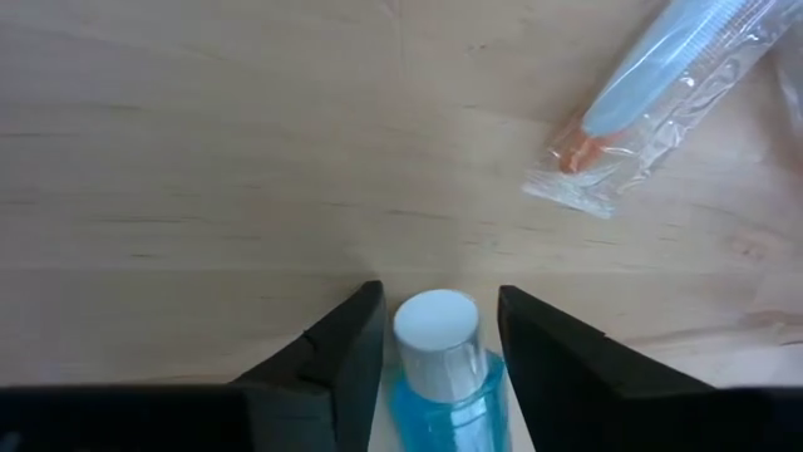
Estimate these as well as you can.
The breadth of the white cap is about 0.020m.
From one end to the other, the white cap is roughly 0.028m.
